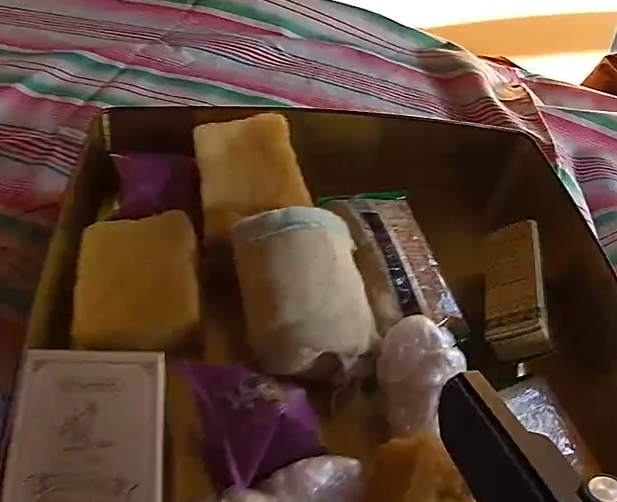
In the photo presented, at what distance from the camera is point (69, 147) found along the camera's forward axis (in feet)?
1.06

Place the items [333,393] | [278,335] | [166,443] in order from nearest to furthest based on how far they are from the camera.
1. [166,443]
2. [278,335]
3. [333,393]

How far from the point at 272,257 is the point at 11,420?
12.2 cm

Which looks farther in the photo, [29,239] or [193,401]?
[29,239]

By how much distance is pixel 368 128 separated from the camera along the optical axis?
1.040 feet

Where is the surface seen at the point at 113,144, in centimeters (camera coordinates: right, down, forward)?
(-11.3, -6.2, 29.1)

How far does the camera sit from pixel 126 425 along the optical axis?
16.0 centimetres

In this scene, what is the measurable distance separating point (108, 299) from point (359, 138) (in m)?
0.18

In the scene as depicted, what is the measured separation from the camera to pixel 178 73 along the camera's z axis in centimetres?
40.5

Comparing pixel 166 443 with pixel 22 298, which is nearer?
pixel 166 443

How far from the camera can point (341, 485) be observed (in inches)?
6.73

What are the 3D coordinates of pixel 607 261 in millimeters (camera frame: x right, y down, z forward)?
(164, 8, 258)

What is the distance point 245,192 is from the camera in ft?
0.87

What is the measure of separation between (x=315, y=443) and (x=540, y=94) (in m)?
0.51

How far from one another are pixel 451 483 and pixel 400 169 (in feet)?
0.72

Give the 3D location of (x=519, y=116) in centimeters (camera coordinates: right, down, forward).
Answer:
(18.3, -11.0, 42.0)

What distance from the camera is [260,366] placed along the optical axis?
221mm

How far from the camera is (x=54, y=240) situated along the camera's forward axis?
0.21 meters

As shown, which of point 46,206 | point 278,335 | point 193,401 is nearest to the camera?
point 193,401

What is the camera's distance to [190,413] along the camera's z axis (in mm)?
183

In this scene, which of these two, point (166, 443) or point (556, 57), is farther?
point (556, 57)

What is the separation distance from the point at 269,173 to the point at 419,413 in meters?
0.14

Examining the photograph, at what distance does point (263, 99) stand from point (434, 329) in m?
0.25
